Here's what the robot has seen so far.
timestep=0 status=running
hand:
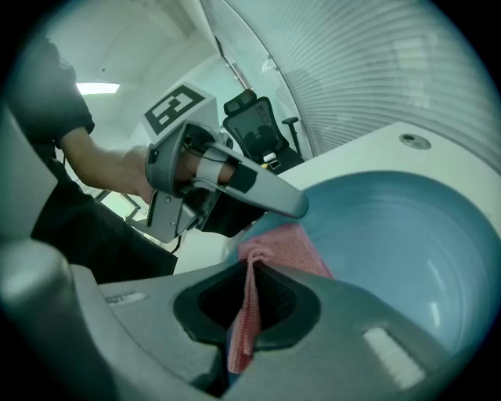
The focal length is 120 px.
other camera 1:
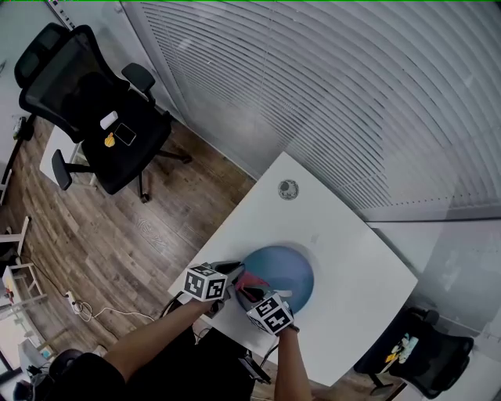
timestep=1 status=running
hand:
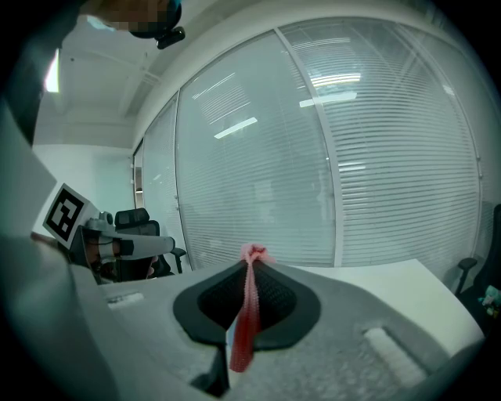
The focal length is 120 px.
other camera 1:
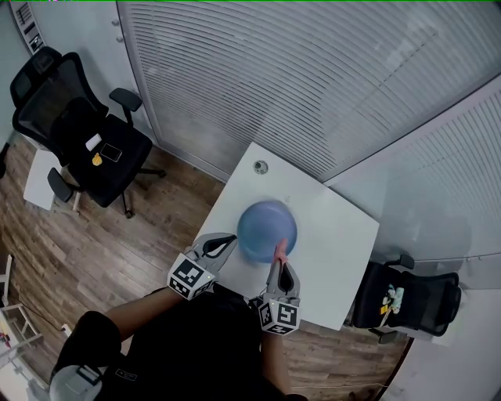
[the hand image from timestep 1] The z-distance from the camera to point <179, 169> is 90.2 centimetres.
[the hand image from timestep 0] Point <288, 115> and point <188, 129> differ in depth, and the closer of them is point <188, 129>.
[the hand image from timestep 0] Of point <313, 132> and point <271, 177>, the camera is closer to point <271, 177>.
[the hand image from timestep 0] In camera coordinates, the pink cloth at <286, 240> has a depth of 9.9 centimetres.
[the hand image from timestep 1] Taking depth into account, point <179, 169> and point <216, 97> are 64.4 centimetres apart.
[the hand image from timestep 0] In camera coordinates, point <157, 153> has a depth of 9.2 centimetres.
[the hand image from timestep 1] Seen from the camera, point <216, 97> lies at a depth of 68.0 centimetres.
